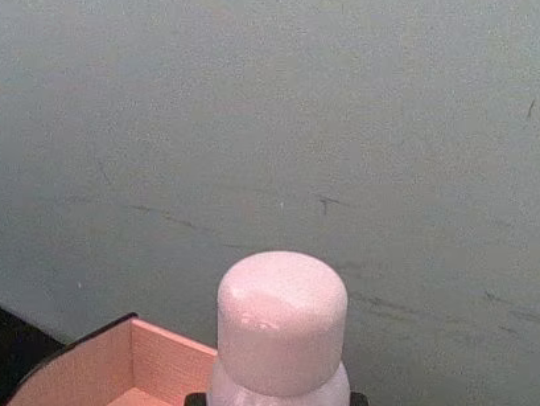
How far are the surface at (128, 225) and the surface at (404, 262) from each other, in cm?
25.0

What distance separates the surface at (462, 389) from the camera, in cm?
31.1

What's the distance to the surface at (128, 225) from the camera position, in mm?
456

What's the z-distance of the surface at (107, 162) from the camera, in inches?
17.8

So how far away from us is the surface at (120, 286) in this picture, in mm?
483

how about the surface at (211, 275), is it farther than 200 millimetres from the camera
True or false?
True

